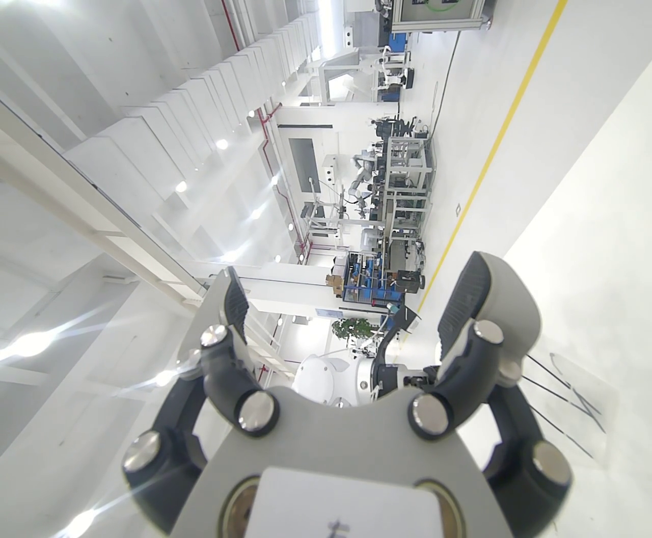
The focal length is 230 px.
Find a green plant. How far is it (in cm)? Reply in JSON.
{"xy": [358, 327], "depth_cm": 594.0}
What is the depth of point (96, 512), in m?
4.26
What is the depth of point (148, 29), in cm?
406.4
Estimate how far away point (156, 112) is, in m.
3.91
